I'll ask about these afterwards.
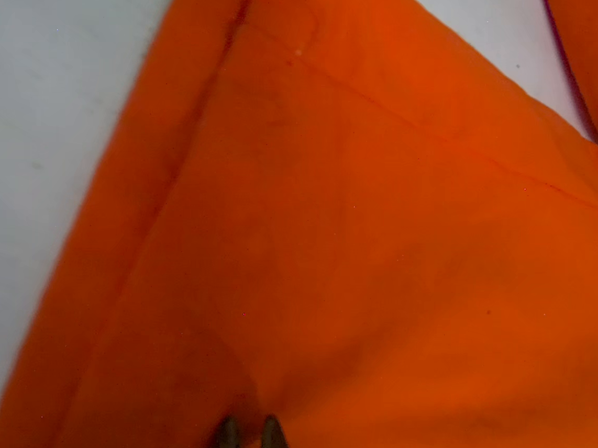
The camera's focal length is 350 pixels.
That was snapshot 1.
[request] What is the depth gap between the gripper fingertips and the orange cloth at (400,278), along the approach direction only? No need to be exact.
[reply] About 3 centimeters, forward only.
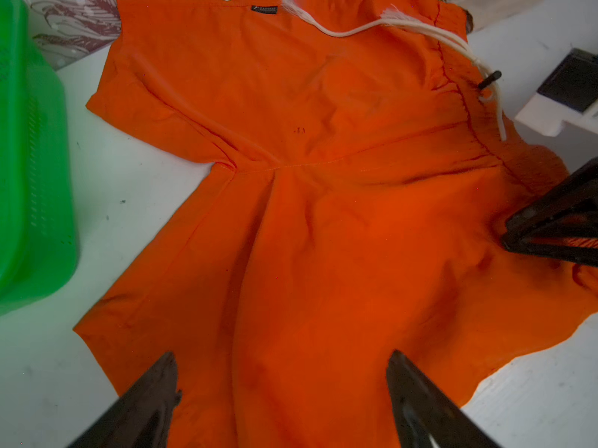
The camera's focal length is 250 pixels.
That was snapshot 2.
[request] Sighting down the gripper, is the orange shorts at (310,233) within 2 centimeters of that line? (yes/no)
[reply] no
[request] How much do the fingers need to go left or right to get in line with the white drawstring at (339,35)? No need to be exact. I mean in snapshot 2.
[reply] It's 9 centimeters right.
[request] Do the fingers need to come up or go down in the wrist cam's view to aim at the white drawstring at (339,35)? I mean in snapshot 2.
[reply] That's a move up.
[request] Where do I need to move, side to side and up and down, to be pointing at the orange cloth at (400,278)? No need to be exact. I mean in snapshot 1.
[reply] I'd say 5 centimeters right and 2 centimeters up.
